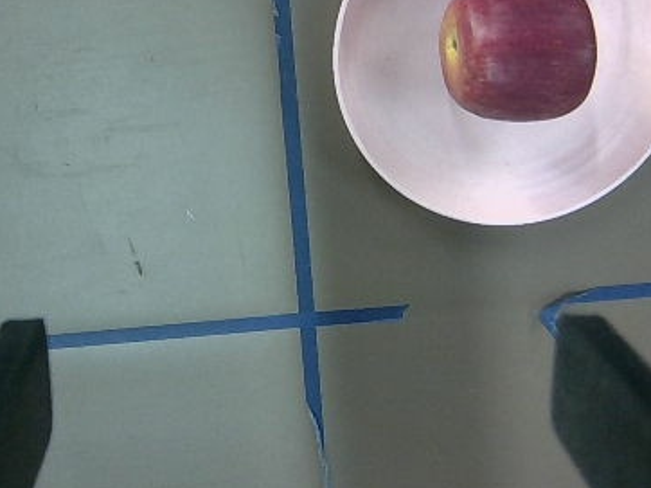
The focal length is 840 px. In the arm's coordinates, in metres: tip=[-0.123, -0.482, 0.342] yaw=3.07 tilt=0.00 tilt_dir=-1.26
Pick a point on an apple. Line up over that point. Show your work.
Apple: pixel (520, 47)
Where the gripper would land: (273, 83)
Gap right in the image ≈ 0.118 m
Gap up in the image ≈ 0.027 m
Image right, in the arm's axes = (cos(yaw), sin(yaw)) = (cos(3.07), sin(3.07)) = (-0.997, 0.072)
Image up, in the arm's axes = (-sin(yaw), cos(yaw)) = (-0.072, -0.997)
Move = gap right × image right + gap up × image up = 0.118 × (-0.997, 0.072) + 0.027 × (-0.072, -0.997) = (-0.120, -0.018) m
Target = tip + move = (-0.123, -0.482) + (-0.120, -0.018) = (-0.243, -0.500) m
Length of the move = √((-0.120)² + (-0.018)²) = 0.121 m
Already lined up (within 0.02 m)? 0.121 ≥ 0.02, so no
